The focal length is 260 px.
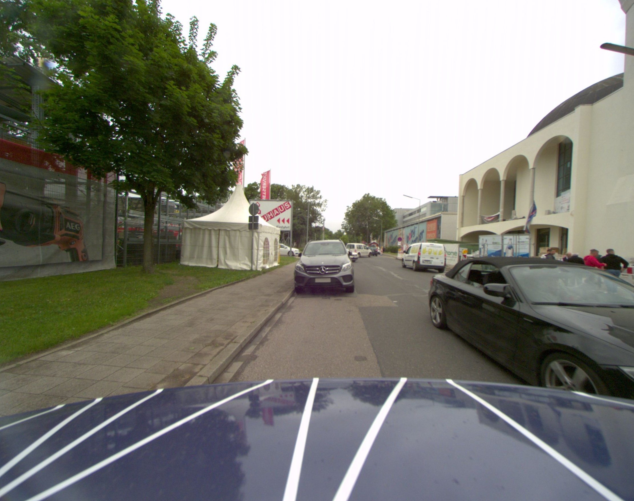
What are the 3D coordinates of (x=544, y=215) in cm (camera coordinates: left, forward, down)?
(-2051, 2349, -315)

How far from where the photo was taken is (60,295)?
244 inches

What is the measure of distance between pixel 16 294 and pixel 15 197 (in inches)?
113

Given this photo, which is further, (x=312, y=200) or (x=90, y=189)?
(x=312, y=200)

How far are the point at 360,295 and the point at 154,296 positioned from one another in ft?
19.6

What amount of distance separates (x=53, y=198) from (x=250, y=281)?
22.0ft

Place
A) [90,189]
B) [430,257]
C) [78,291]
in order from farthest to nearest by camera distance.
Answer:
1. [430,257]
2. [90,189]
3. [78,291]

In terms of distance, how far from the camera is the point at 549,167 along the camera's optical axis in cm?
2319

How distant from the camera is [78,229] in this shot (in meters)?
8.79

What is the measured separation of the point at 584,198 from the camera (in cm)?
1811

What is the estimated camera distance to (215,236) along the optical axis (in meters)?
12.9

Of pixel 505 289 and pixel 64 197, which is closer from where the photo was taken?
pixel 505 289

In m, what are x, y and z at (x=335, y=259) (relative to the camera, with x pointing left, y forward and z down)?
(-0.60, 8.68, 0.30)

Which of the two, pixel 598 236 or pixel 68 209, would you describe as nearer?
pixel 68 209

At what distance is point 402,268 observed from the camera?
1890 centimetres

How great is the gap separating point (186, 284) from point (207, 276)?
1.48 m

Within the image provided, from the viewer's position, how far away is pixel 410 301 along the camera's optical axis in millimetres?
7622

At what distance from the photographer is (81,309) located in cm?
547

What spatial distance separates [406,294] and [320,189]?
67.1 meters

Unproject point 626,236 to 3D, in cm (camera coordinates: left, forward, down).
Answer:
(-1771, 1493, -81)

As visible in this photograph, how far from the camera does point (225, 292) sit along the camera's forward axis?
8181 millimetres

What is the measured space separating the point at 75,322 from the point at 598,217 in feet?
87.0

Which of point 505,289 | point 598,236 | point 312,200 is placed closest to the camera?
point 505,289
